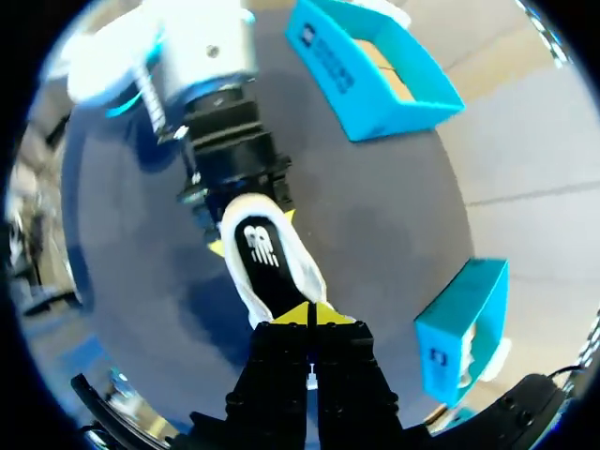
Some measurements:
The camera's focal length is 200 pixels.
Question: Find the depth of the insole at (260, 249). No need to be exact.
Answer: Around 0.25 metres

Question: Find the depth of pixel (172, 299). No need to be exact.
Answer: Around 0.24 metres

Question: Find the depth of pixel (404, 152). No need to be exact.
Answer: Around 0.39 metres

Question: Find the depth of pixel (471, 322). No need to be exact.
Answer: Around 0.26 metres

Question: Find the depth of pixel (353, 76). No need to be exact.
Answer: Around 0.25 metres

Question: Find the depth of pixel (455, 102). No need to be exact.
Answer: Around 0.31 metres

